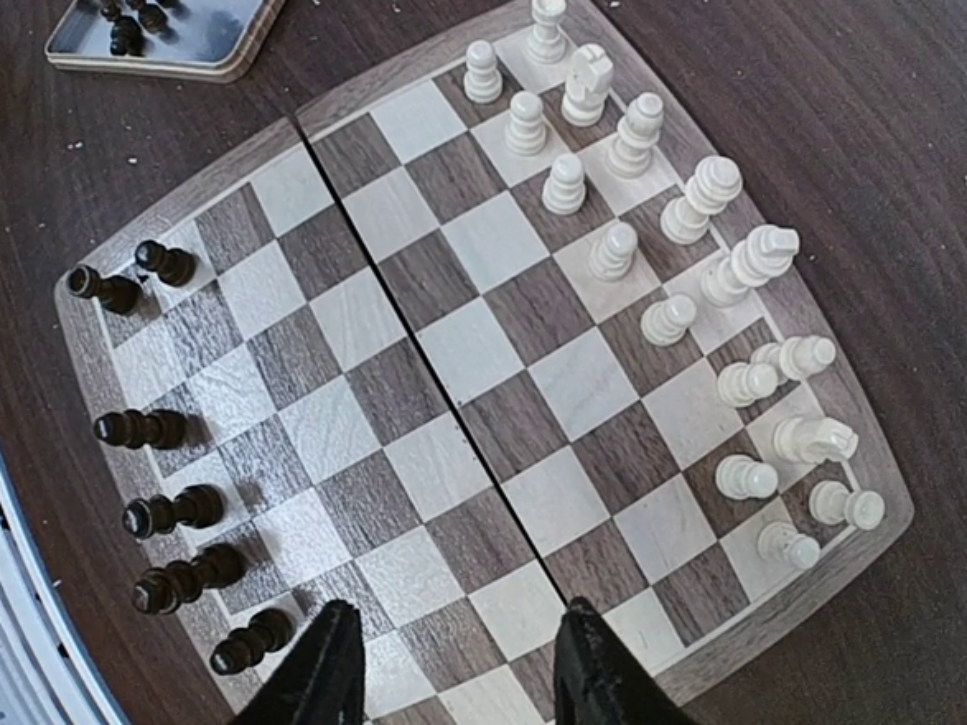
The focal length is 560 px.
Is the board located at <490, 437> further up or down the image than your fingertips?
up
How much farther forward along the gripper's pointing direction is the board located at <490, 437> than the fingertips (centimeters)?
9.7cm
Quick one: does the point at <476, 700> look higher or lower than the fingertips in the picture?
lower
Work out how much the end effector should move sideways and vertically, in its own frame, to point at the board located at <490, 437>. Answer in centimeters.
1.2cm to the right; 2.6cm down
